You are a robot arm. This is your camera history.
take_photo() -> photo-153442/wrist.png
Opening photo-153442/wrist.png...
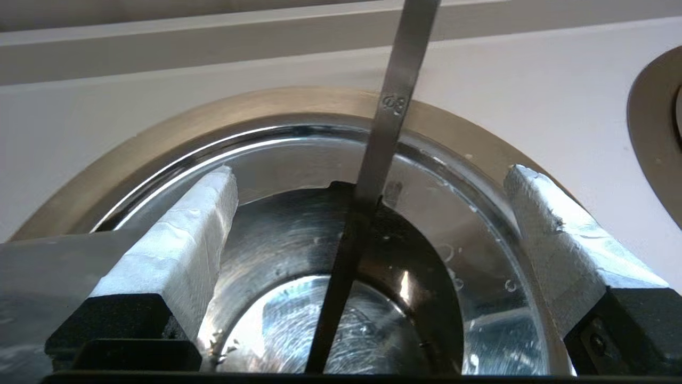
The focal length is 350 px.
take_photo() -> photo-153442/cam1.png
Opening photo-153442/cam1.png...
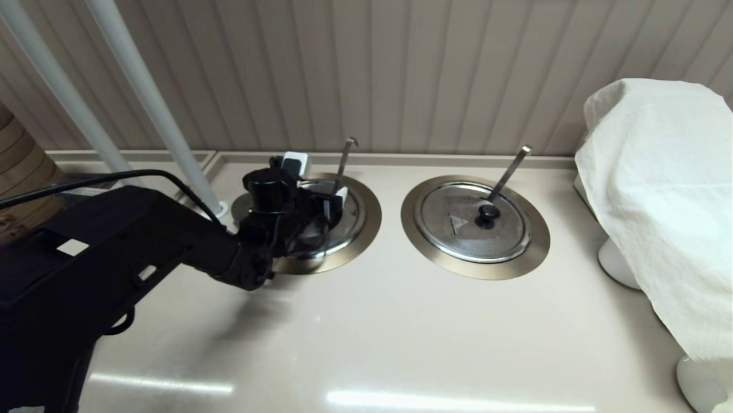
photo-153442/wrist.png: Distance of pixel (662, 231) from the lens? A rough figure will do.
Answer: The depth is 181 mm.
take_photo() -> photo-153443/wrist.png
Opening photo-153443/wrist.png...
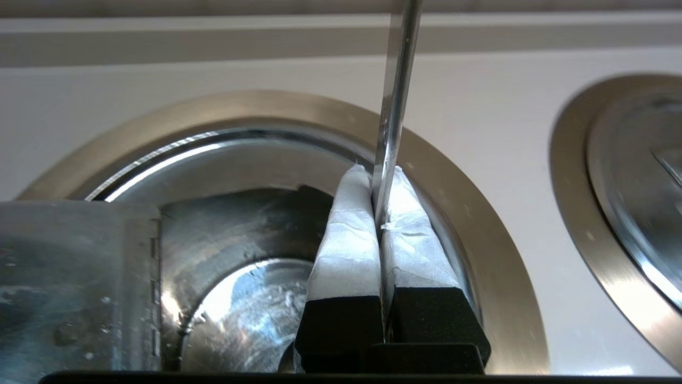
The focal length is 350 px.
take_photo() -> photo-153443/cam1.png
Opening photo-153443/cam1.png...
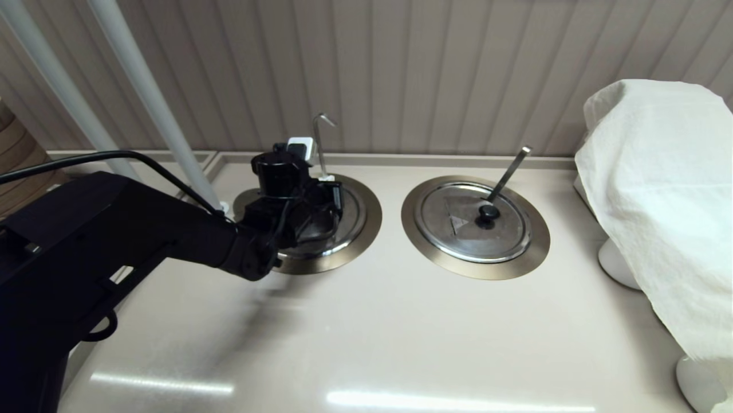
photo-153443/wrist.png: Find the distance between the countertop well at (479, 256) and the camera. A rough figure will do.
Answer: Depth: 206 mm.
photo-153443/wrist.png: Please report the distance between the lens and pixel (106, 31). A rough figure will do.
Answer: Approximately 240 mm.
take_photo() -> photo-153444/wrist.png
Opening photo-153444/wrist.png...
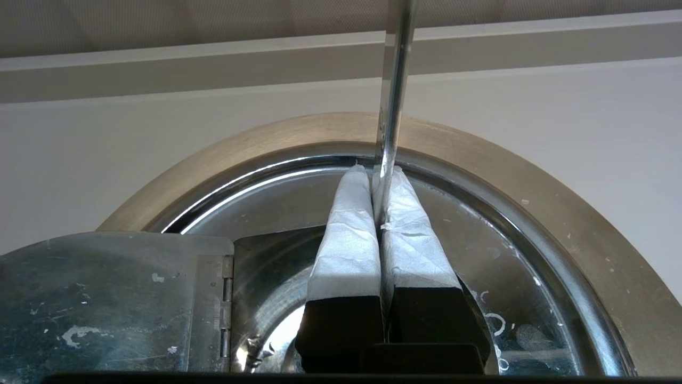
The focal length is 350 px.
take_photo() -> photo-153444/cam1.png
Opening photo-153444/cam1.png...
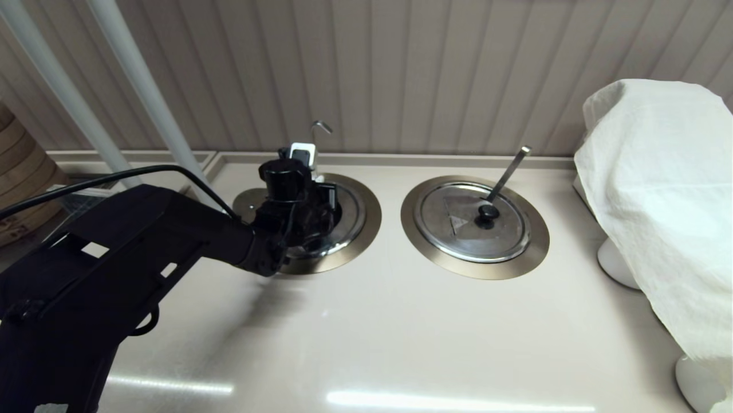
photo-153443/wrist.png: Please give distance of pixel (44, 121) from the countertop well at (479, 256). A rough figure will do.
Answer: The distance is about 297 mm.
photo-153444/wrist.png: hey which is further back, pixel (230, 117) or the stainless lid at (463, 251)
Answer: That's pixel (230, 117).
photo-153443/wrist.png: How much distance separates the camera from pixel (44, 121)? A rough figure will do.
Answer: 230 mm from the camera.
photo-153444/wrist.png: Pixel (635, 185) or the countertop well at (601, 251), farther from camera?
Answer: Pixel (635, 185), I'd say.
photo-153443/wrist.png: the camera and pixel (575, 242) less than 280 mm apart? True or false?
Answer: true
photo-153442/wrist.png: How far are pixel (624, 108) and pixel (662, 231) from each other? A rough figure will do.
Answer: roughly 100 mm
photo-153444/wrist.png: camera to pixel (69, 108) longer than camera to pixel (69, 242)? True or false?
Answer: true
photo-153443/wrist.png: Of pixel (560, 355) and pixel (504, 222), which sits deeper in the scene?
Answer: Pixel (504, 222) is the farther one.
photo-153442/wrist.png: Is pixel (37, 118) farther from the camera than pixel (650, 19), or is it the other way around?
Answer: The farther one is pixel (650, 19).
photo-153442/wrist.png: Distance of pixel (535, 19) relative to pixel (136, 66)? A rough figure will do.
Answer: My estimate is 292 mm.
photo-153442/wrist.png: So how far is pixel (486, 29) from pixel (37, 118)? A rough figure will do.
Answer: Straight line: 317 mm.
